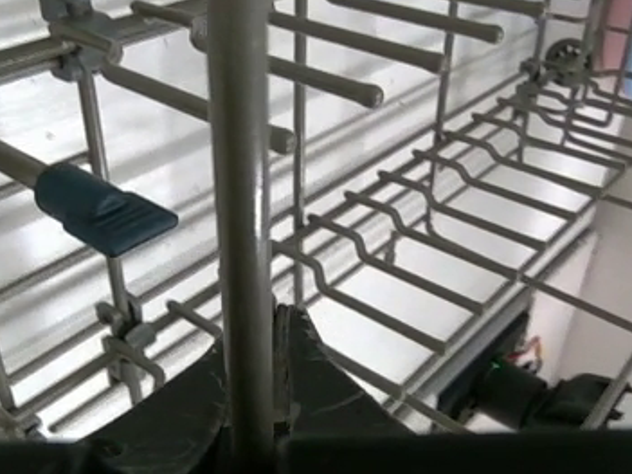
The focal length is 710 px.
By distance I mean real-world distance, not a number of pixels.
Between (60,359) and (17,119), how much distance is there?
0.319 feet

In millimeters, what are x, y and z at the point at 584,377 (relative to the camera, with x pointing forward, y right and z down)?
(690, 261, 137)

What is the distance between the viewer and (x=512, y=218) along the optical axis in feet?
2.085

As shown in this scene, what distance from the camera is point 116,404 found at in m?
0.289

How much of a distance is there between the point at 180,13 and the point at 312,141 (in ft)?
0.434

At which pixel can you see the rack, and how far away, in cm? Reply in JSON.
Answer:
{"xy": [231, 67], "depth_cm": 5.7}

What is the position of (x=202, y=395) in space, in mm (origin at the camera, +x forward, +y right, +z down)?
(92, -15, 21)

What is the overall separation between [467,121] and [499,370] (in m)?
0.350

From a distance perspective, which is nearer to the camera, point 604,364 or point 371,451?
point 371,451

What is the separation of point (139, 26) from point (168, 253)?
0.105 meters

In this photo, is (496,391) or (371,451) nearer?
(371,451)

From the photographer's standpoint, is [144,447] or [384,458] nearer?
[384,458]

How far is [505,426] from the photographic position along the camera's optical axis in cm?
70.9

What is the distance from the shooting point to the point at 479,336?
2.374ft

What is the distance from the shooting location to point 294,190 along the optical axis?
337 mm

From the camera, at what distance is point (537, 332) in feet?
2.941

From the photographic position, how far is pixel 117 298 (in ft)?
0.831

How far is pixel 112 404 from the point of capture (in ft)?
0.945
